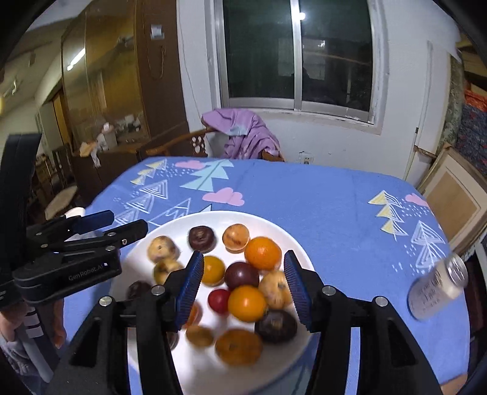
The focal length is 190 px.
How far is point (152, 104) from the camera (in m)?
0.912
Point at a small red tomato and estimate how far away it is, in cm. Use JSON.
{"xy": [218, 297], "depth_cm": 18.5}
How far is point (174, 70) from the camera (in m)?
0.970
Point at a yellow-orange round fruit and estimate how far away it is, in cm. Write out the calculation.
Pixel: (262, 254)
Opposite edges: (255, 266), (273, 241)
Size in pixels = sqrt((273 - 255)^2 + (266 - 241)^2) = 31 px
Physical size: about 3.7 cm
Distance from the camera = focal length * physical size / size in pixels = 190 * 3.7 / 31 = 22.7 cm
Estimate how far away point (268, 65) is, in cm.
101.0
